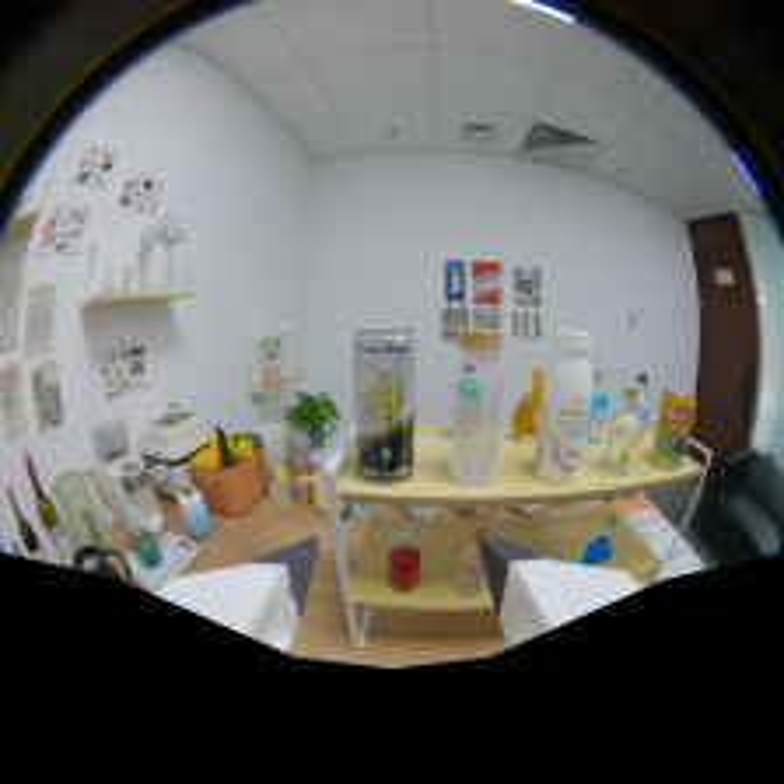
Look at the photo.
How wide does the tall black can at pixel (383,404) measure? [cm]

approximately 5.2 cm

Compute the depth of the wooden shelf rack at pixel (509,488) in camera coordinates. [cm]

approximately 26.7 cm

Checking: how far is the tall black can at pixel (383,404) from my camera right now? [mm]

approximately 259 mm

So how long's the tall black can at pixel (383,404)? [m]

approximately 0.132 m

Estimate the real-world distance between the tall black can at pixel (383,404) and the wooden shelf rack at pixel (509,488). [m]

approximately 0.144 m

